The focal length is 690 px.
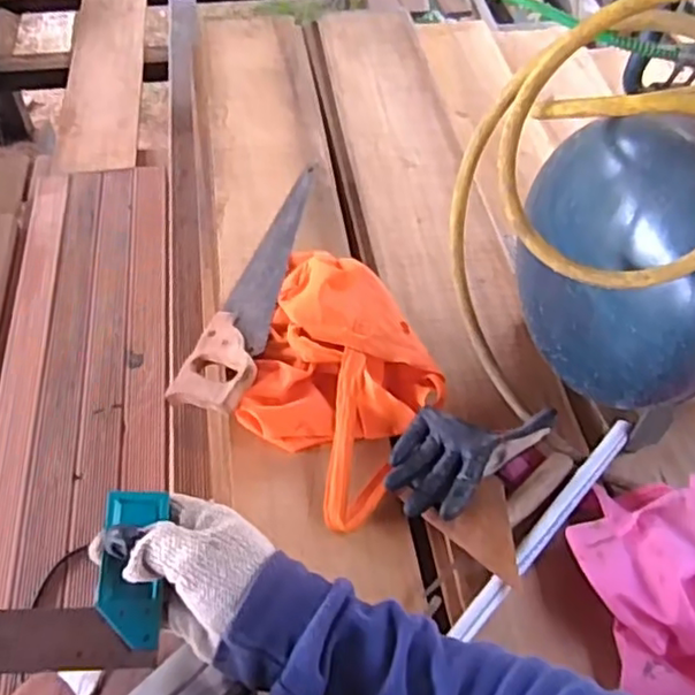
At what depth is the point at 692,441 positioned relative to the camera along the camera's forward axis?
2.774 ft

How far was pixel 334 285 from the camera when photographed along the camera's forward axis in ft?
2.788

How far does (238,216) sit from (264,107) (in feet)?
0.947

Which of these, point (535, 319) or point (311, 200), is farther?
point (311, 200)

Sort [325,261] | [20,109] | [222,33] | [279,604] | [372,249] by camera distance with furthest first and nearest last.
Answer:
[20,109] → [222,33] → [372,249] → [325,261] → [279,604]

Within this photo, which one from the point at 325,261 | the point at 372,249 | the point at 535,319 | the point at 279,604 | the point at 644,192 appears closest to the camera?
the point at 279,604

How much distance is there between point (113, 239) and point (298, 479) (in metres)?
0.847

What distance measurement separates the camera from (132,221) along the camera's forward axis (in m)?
1.446

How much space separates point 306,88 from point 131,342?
56.1cm

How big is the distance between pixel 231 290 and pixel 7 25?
1.854m

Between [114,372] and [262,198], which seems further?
[114,372]

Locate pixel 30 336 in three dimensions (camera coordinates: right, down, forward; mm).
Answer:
(-576, -20, 1260)

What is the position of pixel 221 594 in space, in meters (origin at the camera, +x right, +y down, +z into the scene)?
(-0.076, 0.150, 0.421)

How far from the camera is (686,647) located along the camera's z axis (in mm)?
628

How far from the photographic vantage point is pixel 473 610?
0.669m

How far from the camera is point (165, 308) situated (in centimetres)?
129.7

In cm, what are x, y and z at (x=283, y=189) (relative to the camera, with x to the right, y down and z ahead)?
(-9.9, -24.6, 108.1)

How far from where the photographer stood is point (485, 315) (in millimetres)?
935

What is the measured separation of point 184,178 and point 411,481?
879mm

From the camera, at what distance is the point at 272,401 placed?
0.799m

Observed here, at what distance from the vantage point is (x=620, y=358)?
0.641 meters

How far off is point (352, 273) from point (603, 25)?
0.424 m

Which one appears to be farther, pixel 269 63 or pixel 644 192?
pixel 269 63
